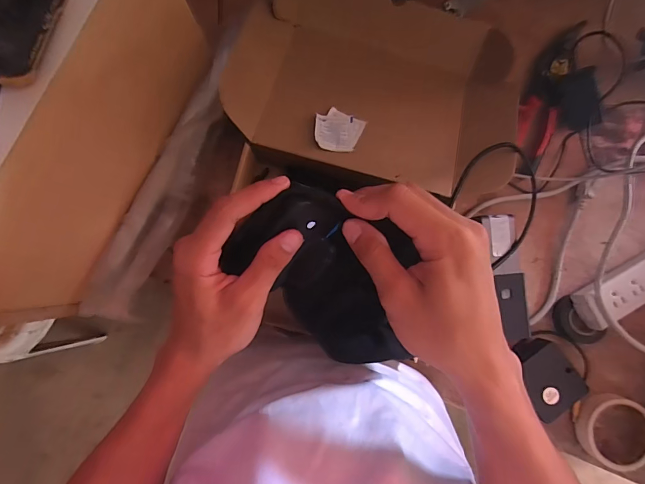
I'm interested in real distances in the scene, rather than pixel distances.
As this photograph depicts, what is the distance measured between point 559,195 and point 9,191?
0.64m

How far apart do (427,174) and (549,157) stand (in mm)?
218

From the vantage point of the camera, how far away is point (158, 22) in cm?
39.1

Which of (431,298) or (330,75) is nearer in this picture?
(431,298)

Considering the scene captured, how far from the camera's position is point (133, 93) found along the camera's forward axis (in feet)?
1.34

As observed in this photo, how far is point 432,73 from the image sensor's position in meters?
0.56

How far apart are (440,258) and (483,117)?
1.220 ft

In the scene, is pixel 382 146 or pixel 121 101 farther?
pixel 382 146

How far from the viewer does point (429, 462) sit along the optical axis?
12.59 inches

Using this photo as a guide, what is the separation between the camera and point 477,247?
0.23 meters

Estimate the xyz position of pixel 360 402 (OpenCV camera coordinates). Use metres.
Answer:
(0.035, 0.148, 0.344)

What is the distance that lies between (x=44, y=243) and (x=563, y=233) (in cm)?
64.5

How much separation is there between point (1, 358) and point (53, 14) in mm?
959

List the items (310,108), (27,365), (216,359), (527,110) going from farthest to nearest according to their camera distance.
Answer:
(27,365) > (527,110) > (310,108) > (216,359)

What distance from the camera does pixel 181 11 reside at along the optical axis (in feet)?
1.36

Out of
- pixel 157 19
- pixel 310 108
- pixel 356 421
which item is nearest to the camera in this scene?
pixel 356 421

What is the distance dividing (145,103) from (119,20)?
0.10 m

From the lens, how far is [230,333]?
0.27 metres

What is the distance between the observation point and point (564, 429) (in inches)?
20.37

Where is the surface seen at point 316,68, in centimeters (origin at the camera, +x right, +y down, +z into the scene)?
(-0.8, -24.6, 53.0)

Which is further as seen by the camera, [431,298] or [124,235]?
[124,235]

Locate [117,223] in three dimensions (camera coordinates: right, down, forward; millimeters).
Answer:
(-269, -24, 489)

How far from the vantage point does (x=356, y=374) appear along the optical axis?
0.39m
